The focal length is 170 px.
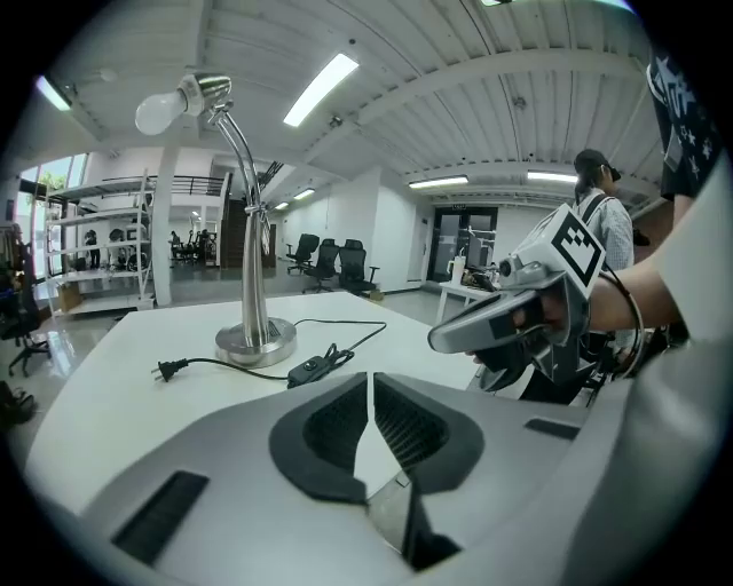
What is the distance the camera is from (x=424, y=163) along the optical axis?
2824mm

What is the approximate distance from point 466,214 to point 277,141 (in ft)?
15.890

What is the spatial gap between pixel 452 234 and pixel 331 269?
364.6 centimetres

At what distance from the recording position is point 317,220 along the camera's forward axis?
468.7 cm

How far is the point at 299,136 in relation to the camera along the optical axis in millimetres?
2226

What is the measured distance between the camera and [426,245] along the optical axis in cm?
492.5

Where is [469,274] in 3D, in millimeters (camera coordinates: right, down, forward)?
(1037, -174, 1630)

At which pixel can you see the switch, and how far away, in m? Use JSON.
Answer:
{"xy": [308, 366], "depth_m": 0.215}

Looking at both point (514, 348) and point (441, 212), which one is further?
point (441, 212)

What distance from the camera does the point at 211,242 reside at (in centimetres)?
425.7

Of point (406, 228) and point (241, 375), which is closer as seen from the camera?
point (241, 375)

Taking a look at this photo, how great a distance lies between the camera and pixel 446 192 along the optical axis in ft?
12.461

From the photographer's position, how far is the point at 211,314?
0.376m

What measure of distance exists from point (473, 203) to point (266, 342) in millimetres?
5167

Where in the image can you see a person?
(594, 193)

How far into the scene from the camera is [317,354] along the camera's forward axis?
31.0 centimetres

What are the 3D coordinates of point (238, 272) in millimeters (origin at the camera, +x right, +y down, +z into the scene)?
(-3111, -436, 3596)

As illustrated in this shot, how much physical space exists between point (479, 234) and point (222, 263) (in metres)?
6.924

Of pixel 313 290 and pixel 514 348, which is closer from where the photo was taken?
pixel 514 348
